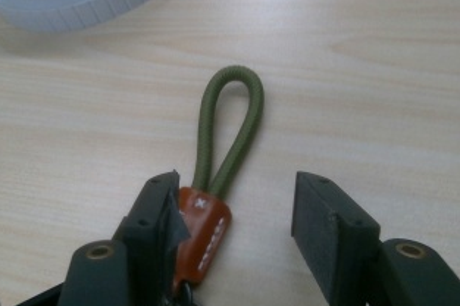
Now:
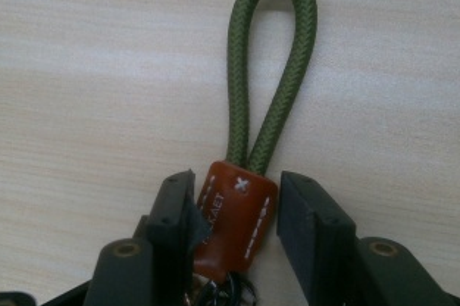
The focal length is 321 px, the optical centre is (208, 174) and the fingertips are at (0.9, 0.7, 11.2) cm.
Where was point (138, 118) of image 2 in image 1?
[123, 161]
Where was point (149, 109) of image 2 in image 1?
[131, 156]
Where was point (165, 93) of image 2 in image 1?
[145, 145]
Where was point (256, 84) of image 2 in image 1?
[218, 141]
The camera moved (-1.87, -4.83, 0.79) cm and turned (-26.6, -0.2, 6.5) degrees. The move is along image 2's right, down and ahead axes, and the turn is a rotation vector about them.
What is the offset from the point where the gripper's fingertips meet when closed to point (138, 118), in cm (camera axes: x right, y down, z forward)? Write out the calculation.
Same point in image 1: (123, 161)
Lens distortion: small
Without the rotation = (123, 161) rotated by (26.6, 0.2, -6.5) degrees = (103, 9)
Parallax in y = 9 - 118 = -109 px
Pixels from centre = 9 - 174 = -165 px
Depth = (focal length · move down - pixels from centre · move ahead) / parallax = (321 · (-4.83) - (-165) · 0.79) / (-109) = (-1550.43 - (-130.35)) / (-109) = -1420.08 / (-109) = 13.0 cm
Right of the camera = (x - centre x) · depth / focal length = (138 - 208) · 13.0 / 321 = -2.8 cm
Down from the camera = (y - centre y) · depth / focal length = (118 - 174) · 13.0 / 321 = -2.3 cm
From the fingertips = (right, down, depth) - fingertips = (-2.8, -2.3, 13.0) - (0.9, 0.7, 11.2) = (-3.7, -3.0, 1.8) cm
Would closing now pinch that exact spot? no
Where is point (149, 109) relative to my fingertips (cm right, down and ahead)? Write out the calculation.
Same point in image 1: (131, 156)
Lens distortion: small
Without the rotation = (131, 156) rotated by (26.6, 0.2, -6.5) degrees = (110, 2)
Parallax in y = 2 - 109 = -107 px
Pixels from centre = 2 - 174 = -172 px
Depth = (focal length · move down - pixels from centre · move ahead) / parallax = (321 · (-4.83) - (-172) · 0.79) / (-107) = (-1550.43 - (-135.88)) / (-107) = -1414.55 / (-107) = 13.2 cm
Right of the camera = (x - centre x) · depth / focal length = (149 - 208) · 13.2 / 321 = -2.4 cm
Down from the camera = (y - centre y) · depth / focal length = (109 - 174) · 13.2 / 321 = -2.7 cm
From the fingertips = (right, down, depth) - fingertips = (-2.4, -2.7, 13.2) - (0.9, 0.7, 11.2) = (-3.3, -3.4, 2.0) cm
Would closing now pinch that exact spot? no
